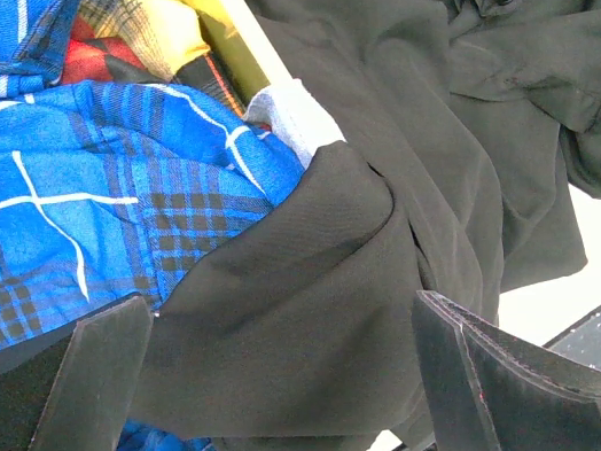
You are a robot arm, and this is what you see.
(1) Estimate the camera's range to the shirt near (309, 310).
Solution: 16.2 centimetres
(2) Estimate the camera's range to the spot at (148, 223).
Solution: 21.7 centimetres
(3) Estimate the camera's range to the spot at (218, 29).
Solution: 21.2 centimetres
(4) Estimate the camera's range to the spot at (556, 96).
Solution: 32.2 centimetres
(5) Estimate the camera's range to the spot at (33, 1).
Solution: 19.4 centimetres
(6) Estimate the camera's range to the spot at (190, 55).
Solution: 23.1 centimetres
